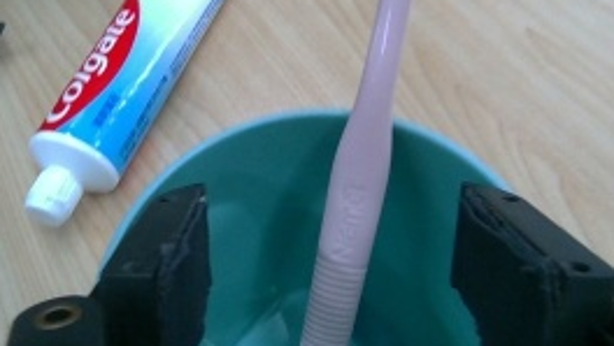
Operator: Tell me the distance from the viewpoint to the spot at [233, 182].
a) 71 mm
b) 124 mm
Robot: b
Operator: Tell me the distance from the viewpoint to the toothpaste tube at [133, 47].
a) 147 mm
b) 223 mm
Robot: b
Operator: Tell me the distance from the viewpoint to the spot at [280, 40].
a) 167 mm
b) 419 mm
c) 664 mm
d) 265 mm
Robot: d
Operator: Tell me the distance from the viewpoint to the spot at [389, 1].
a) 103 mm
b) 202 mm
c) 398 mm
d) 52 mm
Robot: a
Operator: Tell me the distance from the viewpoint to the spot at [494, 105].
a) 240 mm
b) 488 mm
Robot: a
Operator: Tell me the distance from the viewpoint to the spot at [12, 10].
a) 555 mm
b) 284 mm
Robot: b
